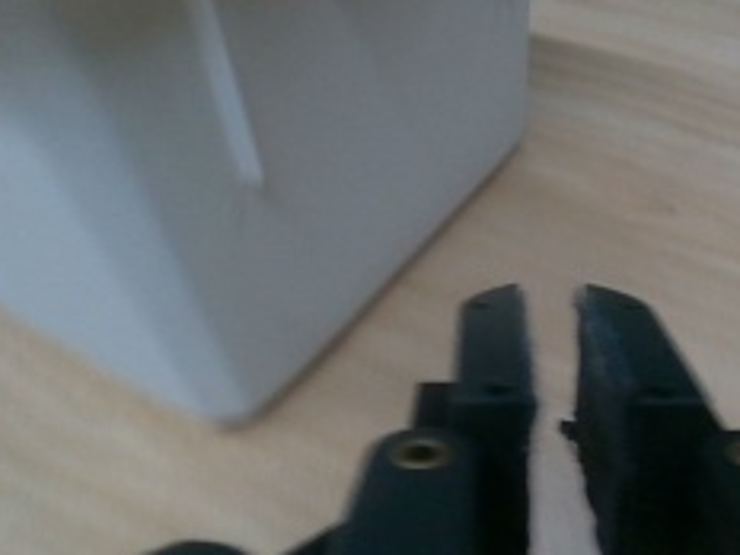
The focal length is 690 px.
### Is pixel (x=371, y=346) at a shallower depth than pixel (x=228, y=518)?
Nope

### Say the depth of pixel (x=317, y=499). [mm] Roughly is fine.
Pixel (x=317, y=499) sits about 164 mm away.

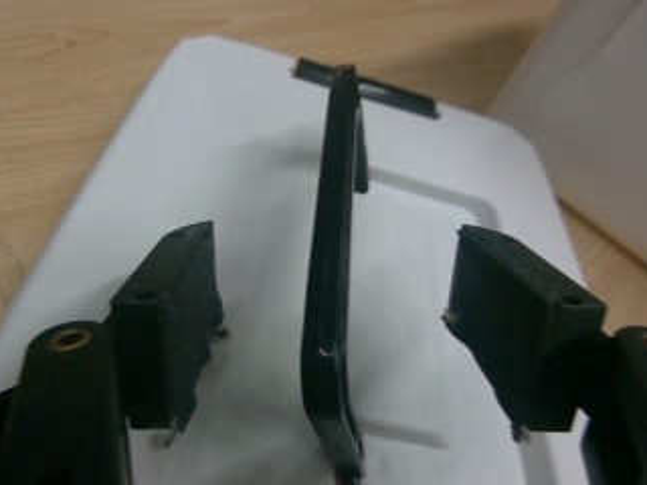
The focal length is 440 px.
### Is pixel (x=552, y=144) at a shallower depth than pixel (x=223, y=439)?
Nope

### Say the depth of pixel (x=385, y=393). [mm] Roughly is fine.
Pixel (x=385, y=393) sits about 117 mm away.

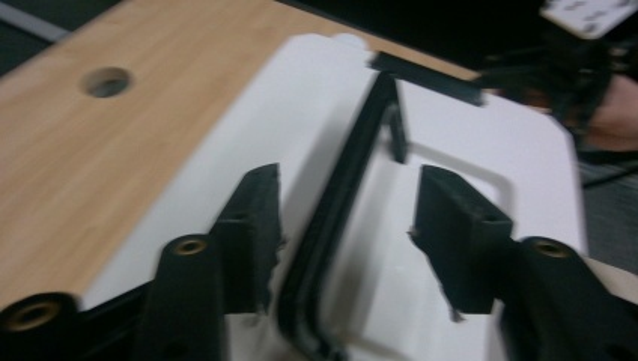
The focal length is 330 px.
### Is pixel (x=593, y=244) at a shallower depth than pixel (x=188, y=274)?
Nope

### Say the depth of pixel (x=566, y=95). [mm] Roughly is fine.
Pixel (x=566, y=95) sits about 279 mm away.

